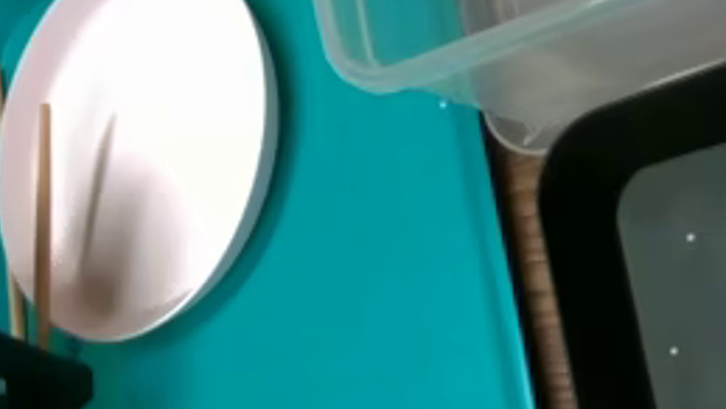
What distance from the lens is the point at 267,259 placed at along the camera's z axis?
385mm

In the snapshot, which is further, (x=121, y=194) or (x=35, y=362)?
(x=121, y=194)

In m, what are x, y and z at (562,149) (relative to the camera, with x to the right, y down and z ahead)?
(0.059, -0.016, 0.274)

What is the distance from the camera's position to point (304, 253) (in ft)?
1.229

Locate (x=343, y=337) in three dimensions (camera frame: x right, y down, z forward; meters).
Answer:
(-0.008, 0.053, 0.356)

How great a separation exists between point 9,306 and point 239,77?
0.618 ft

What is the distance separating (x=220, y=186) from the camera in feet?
1.306

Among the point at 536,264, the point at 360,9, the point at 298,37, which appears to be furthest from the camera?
the point at 298,37

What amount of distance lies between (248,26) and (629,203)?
0.180 m

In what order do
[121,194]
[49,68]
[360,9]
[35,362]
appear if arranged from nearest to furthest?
[360,9], [35,362], [121,194], [49,68]

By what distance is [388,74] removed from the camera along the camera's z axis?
233 millimetres

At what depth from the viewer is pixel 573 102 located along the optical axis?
0.266 metres

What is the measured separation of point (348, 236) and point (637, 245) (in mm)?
116

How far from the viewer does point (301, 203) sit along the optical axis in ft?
1.245

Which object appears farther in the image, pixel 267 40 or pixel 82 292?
pixel 82 292

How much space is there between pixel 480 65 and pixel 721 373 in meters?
0.125

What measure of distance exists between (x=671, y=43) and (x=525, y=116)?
52 mm

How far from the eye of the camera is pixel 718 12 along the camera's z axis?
221 mm

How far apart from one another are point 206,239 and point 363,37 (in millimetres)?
178

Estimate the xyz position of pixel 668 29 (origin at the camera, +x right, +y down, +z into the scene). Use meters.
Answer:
(0.073, -0.042, 0.225)

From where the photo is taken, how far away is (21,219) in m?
0.461

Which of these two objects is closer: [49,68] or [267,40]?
[267,40]

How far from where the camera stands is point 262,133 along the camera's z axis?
375mm
